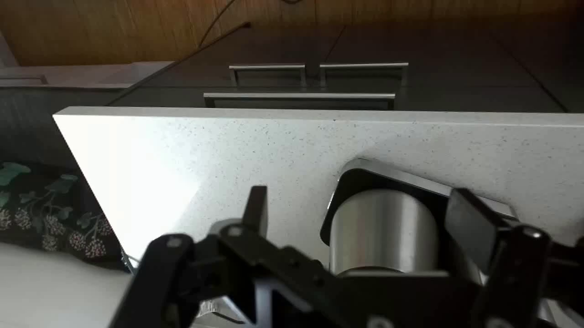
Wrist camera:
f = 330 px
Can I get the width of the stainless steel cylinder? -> around 14.3 cm
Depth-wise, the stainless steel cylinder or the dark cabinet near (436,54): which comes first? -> the stainless steel cylinder
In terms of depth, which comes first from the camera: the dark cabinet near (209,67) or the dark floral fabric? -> the dark cabinet
